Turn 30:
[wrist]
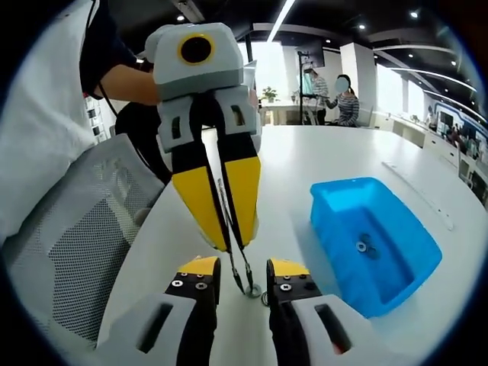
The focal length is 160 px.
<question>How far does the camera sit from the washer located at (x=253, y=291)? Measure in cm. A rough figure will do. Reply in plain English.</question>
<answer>13 cm, roughly.</answer>
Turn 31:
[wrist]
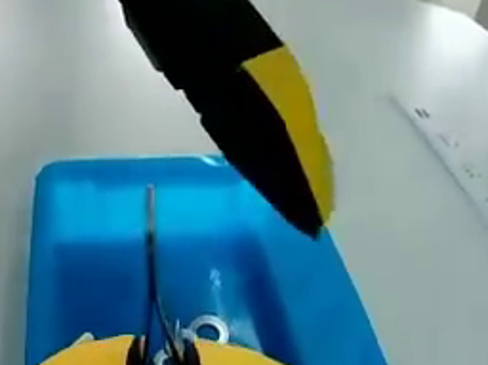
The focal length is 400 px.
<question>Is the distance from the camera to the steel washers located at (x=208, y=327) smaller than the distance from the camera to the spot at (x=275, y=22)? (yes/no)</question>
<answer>Yes.</answer>
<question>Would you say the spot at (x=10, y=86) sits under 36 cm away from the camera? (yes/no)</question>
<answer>Yes.</answer>
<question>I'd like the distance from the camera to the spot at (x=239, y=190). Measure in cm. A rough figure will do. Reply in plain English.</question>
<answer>20 cm, roughly.</answer>
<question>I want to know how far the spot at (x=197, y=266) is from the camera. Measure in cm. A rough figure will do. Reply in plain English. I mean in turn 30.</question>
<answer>The depth is 9 cm.</answer>
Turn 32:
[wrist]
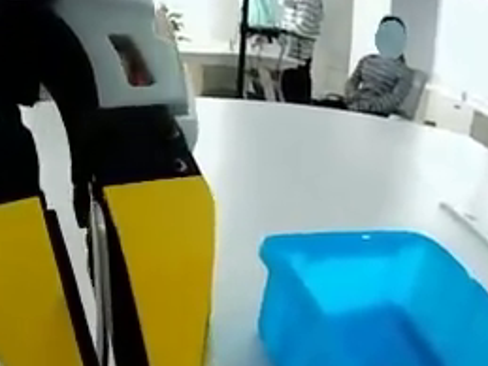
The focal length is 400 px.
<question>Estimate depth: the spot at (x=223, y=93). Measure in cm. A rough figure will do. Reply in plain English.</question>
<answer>Close to 289 cm.</answer>
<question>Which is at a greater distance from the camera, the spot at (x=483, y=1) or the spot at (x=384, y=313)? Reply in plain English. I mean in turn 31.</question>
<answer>The spot at (x=483, y=1) is farther.</answer>
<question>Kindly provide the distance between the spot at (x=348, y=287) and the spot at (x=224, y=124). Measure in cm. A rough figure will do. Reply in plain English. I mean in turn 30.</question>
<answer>It's about 17 cm.</answer>
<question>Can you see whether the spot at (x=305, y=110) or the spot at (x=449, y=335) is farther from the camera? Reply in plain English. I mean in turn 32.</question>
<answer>The spot at (x=305, y=110) is farther.</answer>
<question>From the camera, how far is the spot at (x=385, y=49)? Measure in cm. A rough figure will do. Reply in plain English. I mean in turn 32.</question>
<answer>Estimated at 216 cm.</answer>
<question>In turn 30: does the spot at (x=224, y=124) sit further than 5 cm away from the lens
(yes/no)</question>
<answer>Yes.</answer>
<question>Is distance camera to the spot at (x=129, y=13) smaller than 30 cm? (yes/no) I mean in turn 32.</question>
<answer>Yes.</answer>
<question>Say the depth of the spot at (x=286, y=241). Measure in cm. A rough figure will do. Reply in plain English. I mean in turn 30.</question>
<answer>Around 18 cm.</answer>
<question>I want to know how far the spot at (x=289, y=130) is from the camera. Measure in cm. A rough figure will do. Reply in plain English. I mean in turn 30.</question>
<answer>The depth is 65 cm.</answer>
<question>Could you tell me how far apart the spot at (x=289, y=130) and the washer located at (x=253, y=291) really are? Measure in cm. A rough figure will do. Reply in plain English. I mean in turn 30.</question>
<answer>The distance is about 65 cm.</answer>
